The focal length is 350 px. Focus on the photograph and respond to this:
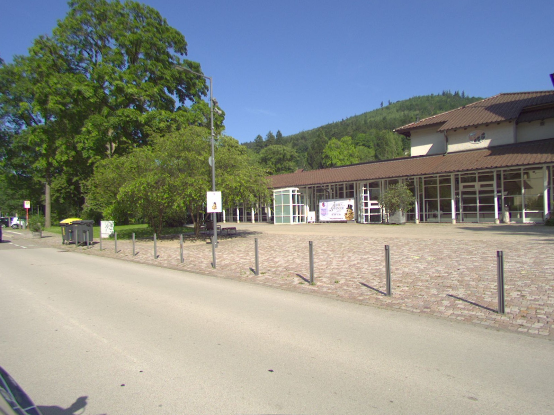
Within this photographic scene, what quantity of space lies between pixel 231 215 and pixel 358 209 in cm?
1237

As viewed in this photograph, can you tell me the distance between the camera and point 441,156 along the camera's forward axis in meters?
27.0

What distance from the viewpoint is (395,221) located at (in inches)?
907

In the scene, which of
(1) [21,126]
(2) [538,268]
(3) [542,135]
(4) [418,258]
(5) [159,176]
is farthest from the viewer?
(1) [21,126]

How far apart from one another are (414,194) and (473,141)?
19.1ft

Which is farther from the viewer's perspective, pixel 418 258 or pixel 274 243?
pixel 274 243

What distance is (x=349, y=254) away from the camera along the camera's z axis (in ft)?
36.7

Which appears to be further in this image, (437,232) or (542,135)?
(542,135)

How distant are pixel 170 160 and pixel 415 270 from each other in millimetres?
12318

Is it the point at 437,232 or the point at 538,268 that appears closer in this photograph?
the point at 538,268

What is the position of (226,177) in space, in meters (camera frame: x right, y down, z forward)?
(-2.37, -1.37, 16.14)

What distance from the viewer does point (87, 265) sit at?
11.6 meters

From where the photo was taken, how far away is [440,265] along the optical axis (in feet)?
28.6

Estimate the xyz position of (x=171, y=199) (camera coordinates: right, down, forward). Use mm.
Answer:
(-5301, -403, 17395)

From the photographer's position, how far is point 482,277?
285 inches

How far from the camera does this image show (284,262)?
10.4 m

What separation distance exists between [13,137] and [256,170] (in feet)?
118

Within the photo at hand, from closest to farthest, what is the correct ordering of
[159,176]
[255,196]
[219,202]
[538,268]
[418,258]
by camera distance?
[538,268] → [418,258] → [219,202] → [159,176] → [255,196]

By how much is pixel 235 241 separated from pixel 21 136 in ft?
109

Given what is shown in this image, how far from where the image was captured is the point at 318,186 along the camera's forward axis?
95.7 ft

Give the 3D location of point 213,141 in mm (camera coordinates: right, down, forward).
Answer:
(-3179, -3226, 17292)

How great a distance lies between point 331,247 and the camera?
43.3 ft

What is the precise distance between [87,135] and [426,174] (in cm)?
2674
